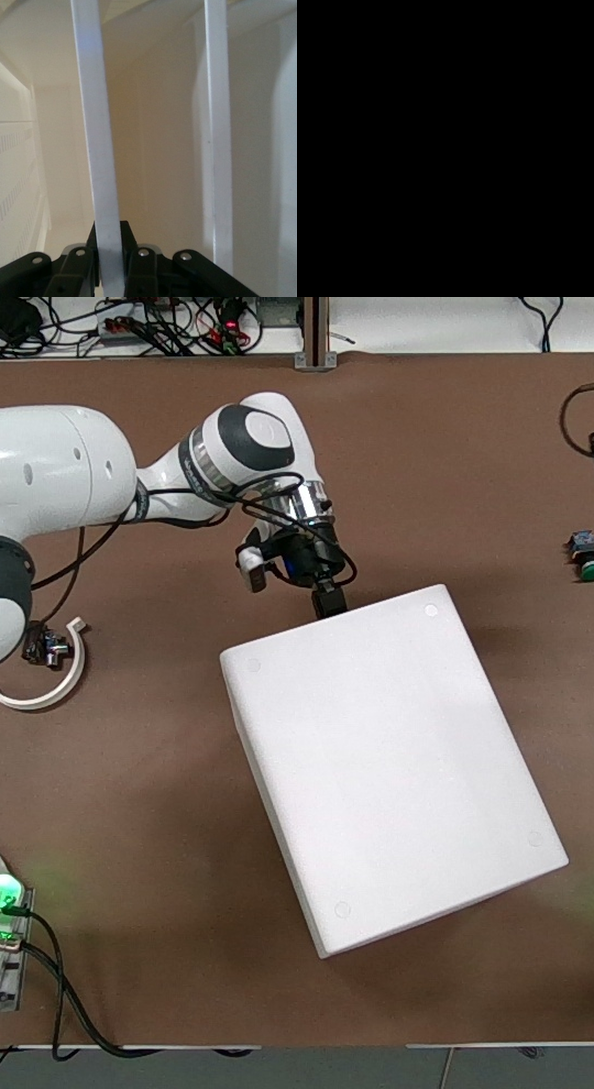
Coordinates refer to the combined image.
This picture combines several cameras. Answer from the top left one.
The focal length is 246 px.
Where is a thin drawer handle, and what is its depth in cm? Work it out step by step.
Pixel: (98, 135)
Opposite edges: (87, 148), (112, 145)
Apparent size = sqrt((112 - 87)^2 + (148 - 145)^2) = 25 px
Actual size ≈ 1.1 cm
Distance = focal length * actual size / apparent size = 246 * 1.1 / 25 = 10.8 cm
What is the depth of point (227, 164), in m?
0.134
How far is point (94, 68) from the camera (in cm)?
10.3
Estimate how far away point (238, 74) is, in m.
0.202
